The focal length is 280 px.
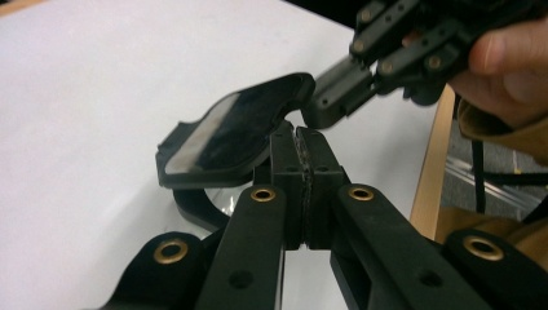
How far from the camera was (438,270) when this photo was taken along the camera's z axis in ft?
0.16

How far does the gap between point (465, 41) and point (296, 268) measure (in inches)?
7.16

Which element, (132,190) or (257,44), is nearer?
(132,190)

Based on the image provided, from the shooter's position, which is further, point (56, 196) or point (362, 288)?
point (56, 196)

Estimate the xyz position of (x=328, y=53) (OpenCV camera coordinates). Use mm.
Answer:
(78, -146, 401)

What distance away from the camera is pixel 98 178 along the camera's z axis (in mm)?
231

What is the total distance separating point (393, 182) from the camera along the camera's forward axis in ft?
0.93

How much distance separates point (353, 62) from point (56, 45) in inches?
13.38

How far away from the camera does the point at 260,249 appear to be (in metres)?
0.06

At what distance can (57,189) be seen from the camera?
0.22m

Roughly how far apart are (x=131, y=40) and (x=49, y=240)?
249 millimetres

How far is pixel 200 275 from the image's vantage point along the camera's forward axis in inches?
2.30

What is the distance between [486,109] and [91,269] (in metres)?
0.30

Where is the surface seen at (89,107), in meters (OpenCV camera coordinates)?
(-0.180, -0.046, 0.272)

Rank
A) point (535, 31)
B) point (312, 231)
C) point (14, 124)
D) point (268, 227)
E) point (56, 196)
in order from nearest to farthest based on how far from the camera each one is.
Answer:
point (268, 227) → point (312, 231) → point (535, 31) → point (56, 196) → point (14, 124)

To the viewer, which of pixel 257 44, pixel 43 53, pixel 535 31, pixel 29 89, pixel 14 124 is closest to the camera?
pixel 535 31

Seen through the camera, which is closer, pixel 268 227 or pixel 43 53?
pixel 268 227

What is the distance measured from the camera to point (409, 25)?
0.539 ft

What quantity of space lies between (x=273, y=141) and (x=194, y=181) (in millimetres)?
54

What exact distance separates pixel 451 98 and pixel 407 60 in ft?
1.03

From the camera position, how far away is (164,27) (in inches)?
14.58

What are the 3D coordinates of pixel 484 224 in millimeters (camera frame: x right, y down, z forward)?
(252, 83, 334)

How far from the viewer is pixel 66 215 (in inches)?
8.28
